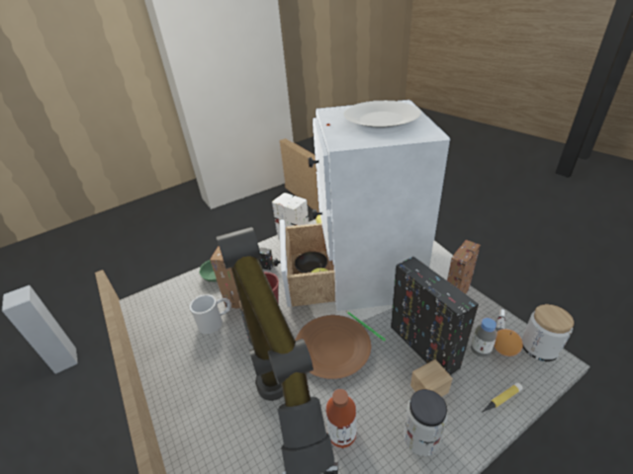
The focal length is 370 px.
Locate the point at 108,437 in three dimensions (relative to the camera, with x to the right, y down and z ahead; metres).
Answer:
(-0.885, 0.856, 1.554)

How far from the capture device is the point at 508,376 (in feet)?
2.778

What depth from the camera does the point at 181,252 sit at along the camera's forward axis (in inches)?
101.33

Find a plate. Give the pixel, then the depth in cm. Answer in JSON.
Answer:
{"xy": [382, 114], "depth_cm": 91.0}

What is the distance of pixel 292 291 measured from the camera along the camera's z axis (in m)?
1.013

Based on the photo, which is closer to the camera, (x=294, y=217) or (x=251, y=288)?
(x=251, y=288)

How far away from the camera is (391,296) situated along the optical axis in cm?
102.7

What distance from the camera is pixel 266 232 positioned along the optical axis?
2699 mm

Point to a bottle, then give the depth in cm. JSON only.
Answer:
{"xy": [484, 338], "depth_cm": 85.5}

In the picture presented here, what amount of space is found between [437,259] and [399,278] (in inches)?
15.35

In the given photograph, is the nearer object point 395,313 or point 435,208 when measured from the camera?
point 435,208

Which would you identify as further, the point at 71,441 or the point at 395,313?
the point at 71,441

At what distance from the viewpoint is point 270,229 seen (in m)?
2.727

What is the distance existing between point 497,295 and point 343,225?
5.124 ft

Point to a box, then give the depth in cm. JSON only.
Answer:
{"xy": [290, 211], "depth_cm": 121.7}

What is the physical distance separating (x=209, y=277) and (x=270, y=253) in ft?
0.708

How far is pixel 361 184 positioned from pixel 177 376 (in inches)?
25.55

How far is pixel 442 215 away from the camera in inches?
107.18

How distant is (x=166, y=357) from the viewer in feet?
3.124

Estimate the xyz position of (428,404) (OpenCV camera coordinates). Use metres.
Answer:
(0.208, 0.310, 0.676)
